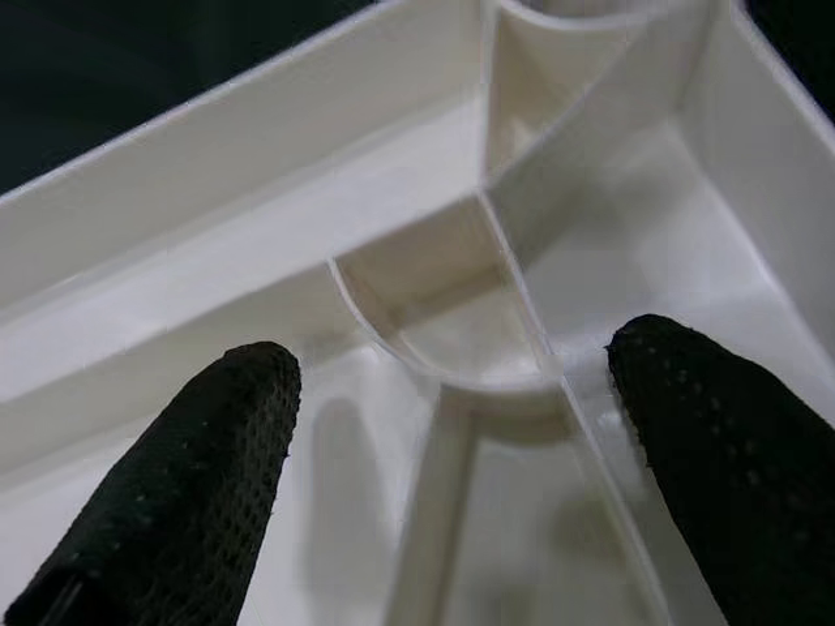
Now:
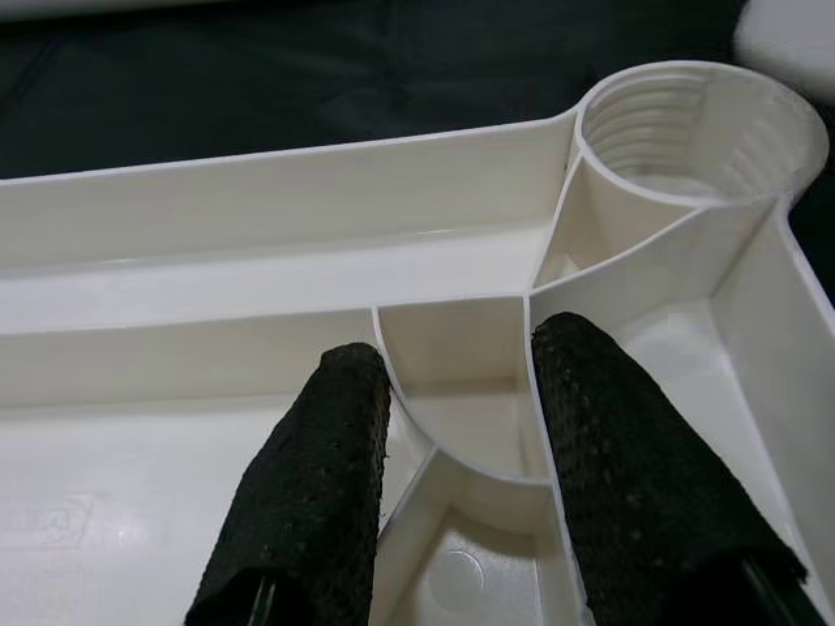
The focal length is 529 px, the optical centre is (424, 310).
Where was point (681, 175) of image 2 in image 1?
out of view
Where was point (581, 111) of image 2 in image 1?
out of view
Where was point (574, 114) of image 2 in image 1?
out of view
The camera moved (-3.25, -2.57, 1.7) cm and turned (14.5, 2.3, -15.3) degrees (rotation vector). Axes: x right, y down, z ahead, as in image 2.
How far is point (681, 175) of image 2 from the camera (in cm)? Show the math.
In image 1: out of view, so can't triangulate
Estimated depth ≈ 14.2 cm
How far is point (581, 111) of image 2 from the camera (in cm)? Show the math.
In image 1: out of view, so can't triangulate
Estimated depth ≈ 12.6 cm
